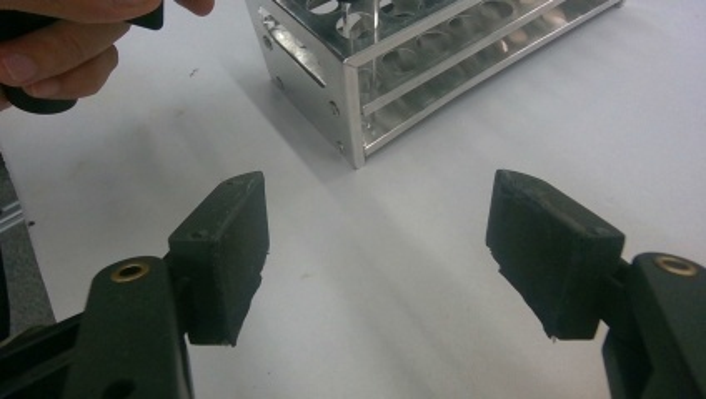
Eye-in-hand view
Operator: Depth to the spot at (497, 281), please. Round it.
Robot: roughly 6in
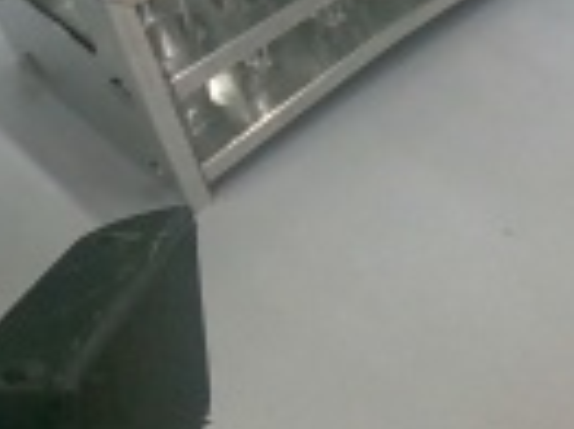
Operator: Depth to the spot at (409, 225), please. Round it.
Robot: roughly 10in
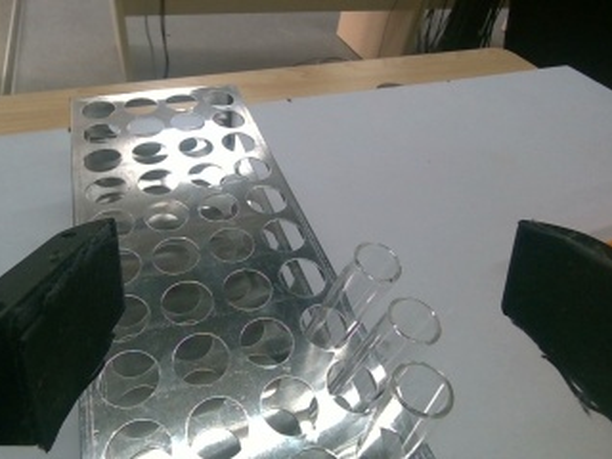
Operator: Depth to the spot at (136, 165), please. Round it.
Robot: roughly 8in
